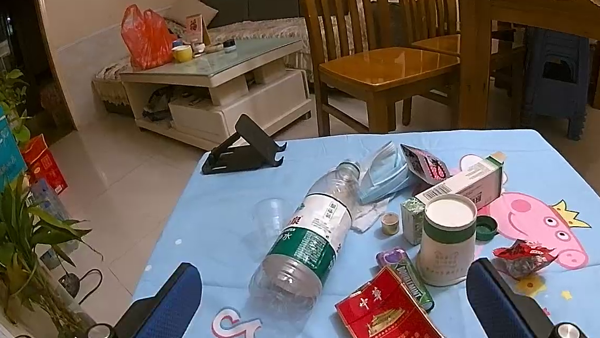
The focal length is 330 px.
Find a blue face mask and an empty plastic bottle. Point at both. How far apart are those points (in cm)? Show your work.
Blue face mask: pixel (383, 173), depth ≈ 41.5 cm
Empty plastic bottle: pixel (309, 242), depth ≈ 30.6 cm
Offset in the image plane ≈ 11.0 cm
Depth offset = 41.5 − 30.6 = 10.9 cm
Distance = √(offset in the image plane² + depth offset²) = √(11.0² + 10.9²) = 15.5 cm
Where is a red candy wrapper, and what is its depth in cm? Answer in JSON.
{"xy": [524, 255], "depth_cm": 27.4}
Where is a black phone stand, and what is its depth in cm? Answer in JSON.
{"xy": [242, 154], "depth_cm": 55.8}
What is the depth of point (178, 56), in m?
1.574
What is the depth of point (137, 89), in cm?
188.7
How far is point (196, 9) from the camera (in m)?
3.036
